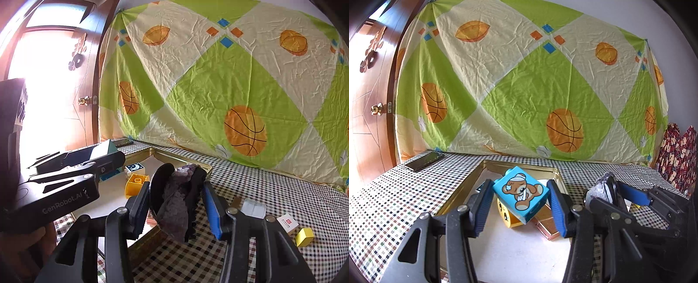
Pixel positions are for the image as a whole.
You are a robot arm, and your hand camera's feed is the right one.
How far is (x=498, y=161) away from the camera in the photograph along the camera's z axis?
1.138 ft

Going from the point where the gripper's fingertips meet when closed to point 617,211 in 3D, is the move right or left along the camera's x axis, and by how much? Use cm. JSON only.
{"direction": "right", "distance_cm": 8.6}

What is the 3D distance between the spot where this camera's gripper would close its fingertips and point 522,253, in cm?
10.9

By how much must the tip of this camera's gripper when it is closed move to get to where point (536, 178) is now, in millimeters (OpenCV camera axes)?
(45, 44, 212)

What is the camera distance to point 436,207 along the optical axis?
0.20 meters

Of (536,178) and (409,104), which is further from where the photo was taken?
(409,104)

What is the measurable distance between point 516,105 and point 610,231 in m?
0.43

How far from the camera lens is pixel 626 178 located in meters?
0.39

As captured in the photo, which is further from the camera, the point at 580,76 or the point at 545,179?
the point at 580,76

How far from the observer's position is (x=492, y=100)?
427 millimetres

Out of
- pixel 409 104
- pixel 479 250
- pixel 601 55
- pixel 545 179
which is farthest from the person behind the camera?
pixel 409 104

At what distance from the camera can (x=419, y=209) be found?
184mm

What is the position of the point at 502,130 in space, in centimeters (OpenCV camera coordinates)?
(-6.1, -6.4, 47.3)

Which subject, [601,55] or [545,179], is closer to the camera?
[545,179]

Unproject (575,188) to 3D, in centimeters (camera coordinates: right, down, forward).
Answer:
(15.3, 10.9, 33.2)

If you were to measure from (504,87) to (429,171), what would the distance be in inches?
14.13

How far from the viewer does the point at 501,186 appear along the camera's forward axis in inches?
4.19

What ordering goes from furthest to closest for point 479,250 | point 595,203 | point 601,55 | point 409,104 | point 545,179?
point 409,104, point 601,55, point 545,179, point 479,250, point 595,203

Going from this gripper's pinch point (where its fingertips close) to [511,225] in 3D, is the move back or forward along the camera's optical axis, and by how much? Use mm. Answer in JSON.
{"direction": "forward", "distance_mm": 41}

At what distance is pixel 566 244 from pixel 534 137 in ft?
1.20

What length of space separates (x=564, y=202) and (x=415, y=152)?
0.66 m

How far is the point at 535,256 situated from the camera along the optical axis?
0.14 meters

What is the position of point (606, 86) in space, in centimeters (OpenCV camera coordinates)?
(35.1, -25.2, 40.8)

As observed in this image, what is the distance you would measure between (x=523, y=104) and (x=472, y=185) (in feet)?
0.99

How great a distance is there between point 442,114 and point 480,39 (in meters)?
0.32

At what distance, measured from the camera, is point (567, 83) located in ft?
1.34

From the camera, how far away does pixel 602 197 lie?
0.11 meters
